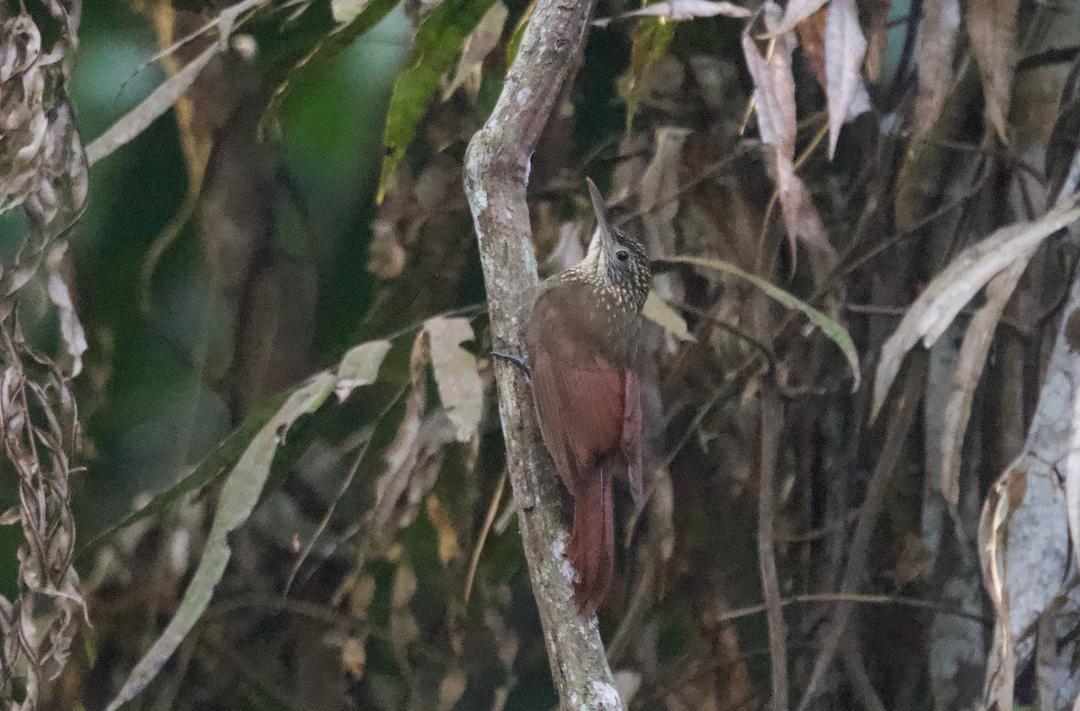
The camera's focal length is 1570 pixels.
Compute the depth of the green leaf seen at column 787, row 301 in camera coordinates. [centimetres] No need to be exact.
About 75 cm.
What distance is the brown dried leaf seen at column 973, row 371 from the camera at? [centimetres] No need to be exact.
The camera is 72 cm from the brown dried leaf seen at column 973, row 371.
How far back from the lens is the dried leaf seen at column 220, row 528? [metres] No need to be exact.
0.73 m from the camera.
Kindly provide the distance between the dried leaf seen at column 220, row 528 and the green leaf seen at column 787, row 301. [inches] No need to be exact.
About 11 in apart.
